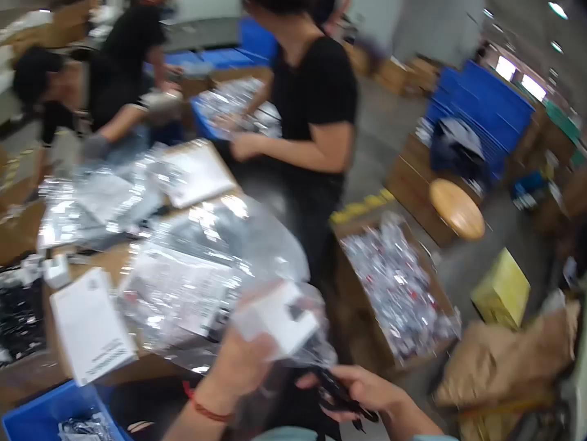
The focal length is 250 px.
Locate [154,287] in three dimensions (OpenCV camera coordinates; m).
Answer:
(-0.255, 0.124, 0.403)

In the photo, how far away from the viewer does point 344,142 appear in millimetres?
567

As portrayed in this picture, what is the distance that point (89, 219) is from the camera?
0.457 m

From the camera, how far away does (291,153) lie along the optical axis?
1.895 feet

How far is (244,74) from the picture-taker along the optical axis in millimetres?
1334

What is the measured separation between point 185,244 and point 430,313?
0.793 metres

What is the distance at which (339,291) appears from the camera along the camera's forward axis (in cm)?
79.5

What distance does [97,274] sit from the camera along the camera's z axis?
376mm

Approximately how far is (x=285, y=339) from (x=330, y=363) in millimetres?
79

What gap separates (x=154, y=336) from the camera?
34.9cm

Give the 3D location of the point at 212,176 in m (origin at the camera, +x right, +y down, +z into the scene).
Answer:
(-0.203, -0.112, 0.607)

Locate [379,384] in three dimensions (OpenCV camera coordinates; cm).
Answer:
(11.0, 19.1, 24.2)

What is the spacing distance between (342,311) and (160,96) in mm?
1285

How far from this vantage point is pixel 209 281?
42.5 cm

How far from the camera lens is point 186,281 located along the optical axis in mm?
418
